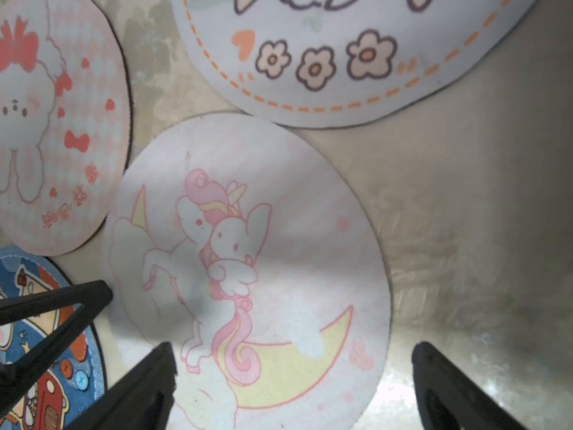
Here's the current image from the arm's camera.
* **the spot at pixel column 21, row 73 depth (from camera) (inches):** 7.8
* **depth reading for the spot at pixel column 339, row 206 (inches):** 4.7
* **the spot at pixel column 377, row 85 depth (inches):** 4.4
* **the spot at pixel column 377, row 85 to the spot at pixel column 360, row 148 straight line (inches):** 1.0
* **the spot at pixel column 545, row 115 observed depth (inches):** 3.6
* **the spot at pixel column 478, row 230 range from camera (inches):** 4.0
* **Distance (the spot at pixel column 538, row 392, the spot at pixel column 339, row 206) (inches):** 4.0
